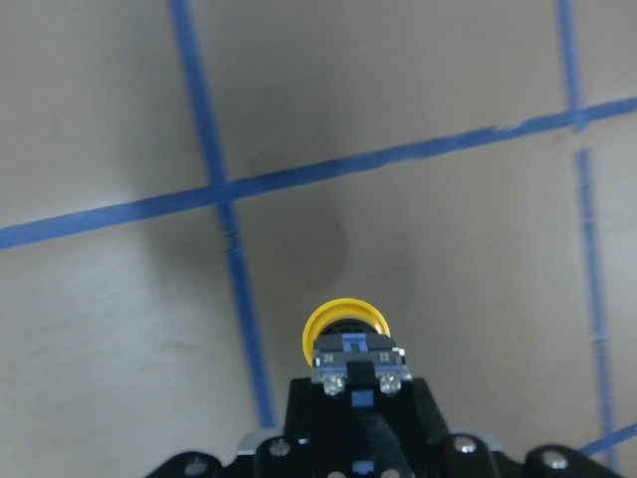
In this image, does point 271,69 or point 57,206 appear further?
point 271,69

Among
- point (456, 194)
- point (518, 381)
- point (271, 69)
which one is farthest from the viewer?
point (518, 381)

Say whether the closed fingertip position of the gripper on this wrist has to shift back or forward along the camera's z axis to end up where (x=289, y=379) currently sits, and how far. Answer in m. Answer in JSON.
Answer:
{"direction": "forward", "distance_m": 0.113}

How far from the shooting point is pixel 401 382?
0.137 metres

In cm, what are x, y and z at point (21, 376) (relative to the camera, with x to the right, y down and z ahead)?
(-15.3, 6.9, 23.4)

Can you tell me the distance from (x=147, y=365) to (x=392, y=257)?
0.506ft

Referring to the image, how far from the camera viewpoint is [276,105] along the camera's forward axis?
0.260 meters

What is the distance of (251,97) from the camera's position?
0.841ft

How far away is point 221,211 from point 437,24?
175 mm

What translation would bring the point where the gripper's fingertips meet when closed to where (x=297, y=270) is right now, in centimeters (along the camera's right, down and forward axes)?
(-2.7, -4.0, 11.0)

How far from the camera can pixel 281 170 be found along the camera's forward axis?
0.264m

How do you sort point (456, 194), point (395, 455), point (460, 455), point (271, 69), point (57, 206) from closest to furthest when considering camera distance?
1. point (460, 455)
2. point (395, 455)
3. point (57, 206)
4. point (271, 69)
5. point (456, 194)

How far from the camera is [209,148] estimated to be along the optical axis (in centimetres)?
25.2

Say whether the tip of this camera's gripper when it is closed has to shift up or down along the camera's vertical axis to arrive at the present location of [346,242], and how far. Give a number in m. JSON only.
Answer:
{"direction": "up", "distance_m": 0.057}

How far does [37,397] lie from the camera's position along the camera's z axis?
237 millimetres

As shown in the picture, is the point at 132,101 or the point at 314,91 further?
the point at 314,91

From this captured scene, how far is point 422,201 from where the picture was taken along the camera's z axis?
289 mm

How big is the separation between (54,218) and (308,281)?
138 mm

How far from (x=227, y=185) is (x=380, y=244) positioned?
0.323 ft

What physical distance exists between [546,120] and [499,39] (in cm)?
6.3

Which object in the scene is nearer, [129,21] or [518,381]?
[129,21]

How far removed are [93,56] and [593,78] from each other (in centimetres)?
31.6

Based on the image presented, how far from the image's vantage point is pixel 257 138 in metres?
0.259

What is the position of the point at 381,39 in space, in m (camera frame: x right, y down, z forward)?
(0.036, -0.120, 0.274)

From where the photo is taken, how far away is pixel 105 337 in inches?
9.60

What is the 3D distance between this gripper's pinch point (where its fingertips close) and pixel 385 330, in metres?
0.050

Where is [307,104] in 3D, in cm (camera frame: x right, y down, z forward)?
(-0.8, -7.9, 26.5)
